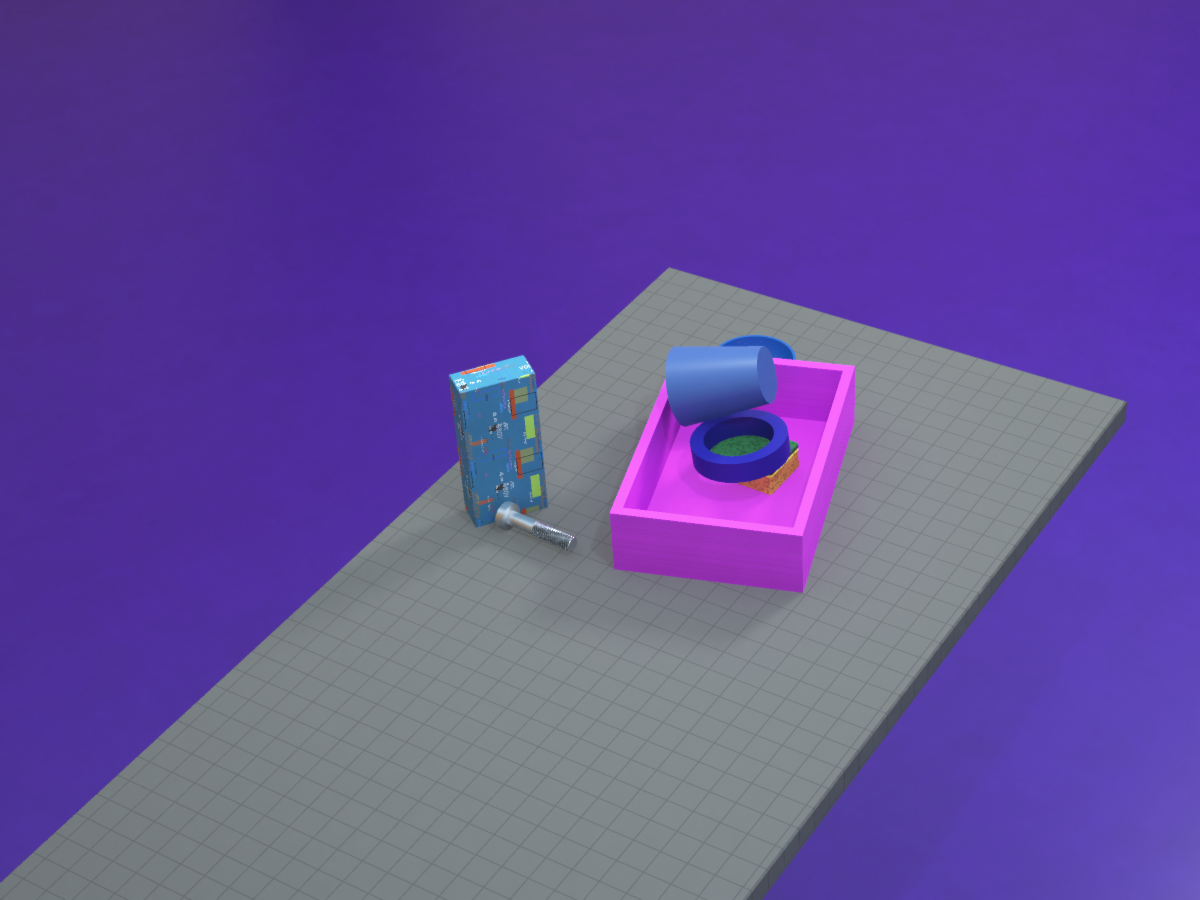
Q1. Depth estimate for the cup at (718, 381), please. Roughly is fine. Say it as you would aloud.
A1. eight feet

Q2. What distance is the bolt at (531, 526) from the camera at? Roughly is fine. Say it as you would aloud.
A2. eight feet

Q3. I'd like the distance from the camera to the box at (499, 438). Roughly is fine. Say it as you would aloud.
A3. eight feet

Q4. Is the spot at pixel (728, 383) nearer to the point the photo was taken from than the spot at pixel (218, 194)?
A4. yes

